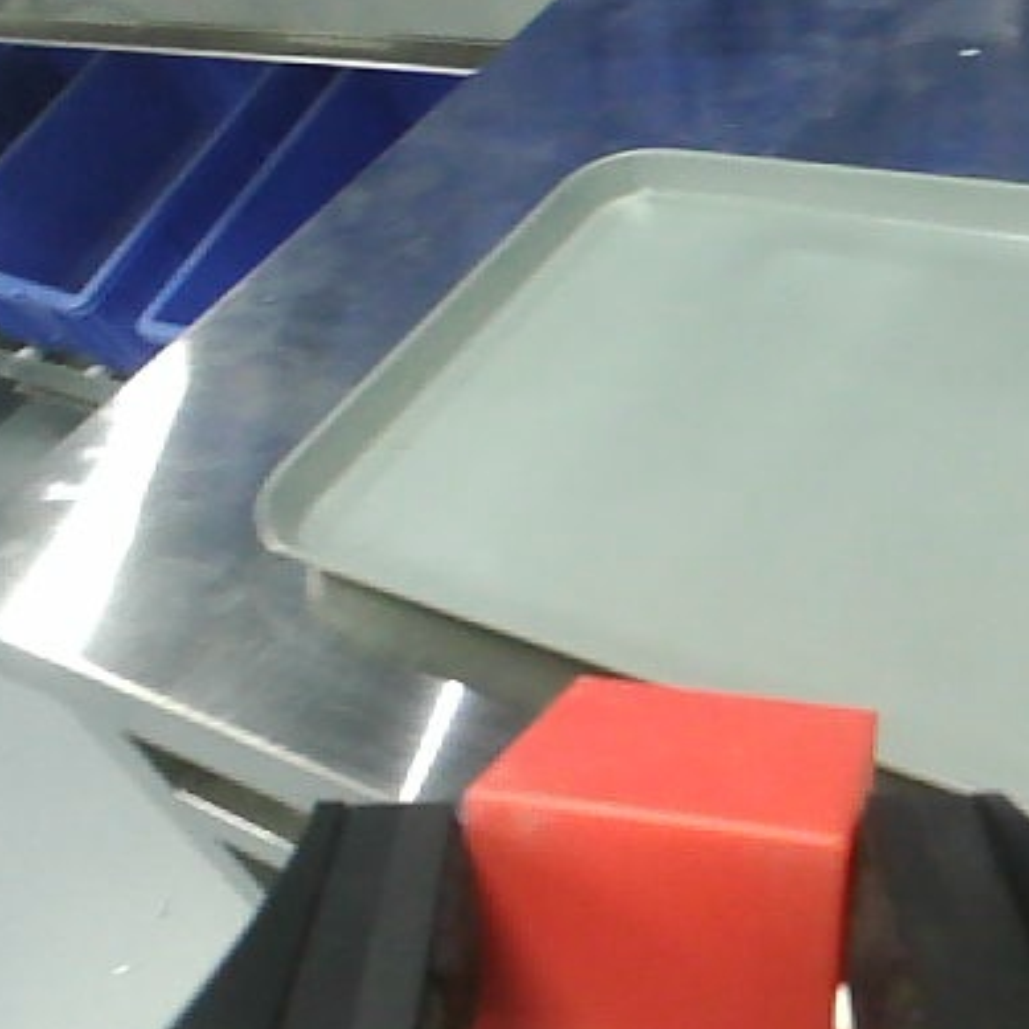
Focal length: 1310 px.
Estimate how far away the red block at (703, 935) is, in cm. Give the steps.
True size ~ 3.0 cm
Endpoints: (480, 912), (845, 950)
Size in the image = sqrt((845 - 480)**2 + (950 - 912)**2) = 367 px
Distance = focal length * true size / size in the image = 1310 * 3.0 / 367 = 10.7 cm
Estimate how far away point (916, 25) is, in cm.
56.8
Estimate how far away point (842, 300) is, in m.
0.444
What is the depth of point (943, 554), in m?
0.362
